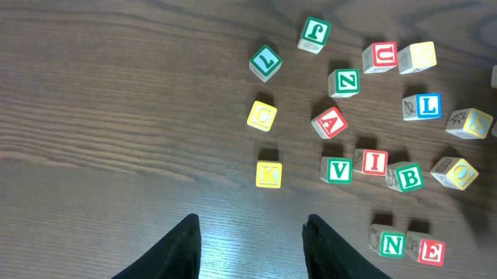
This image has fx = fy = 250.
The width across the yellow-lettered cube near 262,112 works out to 0.028 m.
